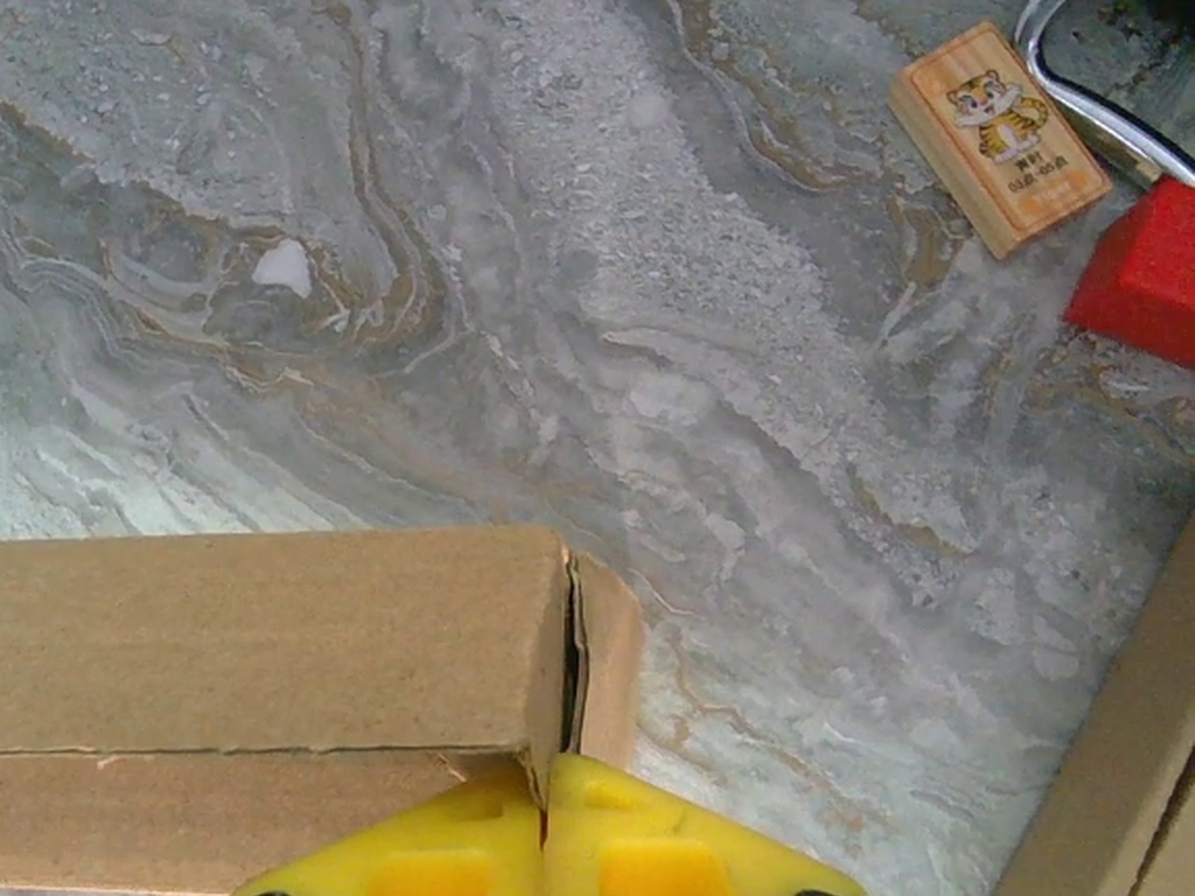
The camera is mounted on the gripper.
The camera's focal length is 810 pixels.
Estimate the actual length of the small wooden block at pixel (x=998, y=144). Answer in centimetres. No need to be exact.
6
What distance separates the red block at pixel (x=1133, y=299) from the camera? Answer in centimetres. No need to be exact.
20
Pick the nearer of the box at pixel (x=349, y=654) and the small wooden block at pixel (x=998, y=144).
box
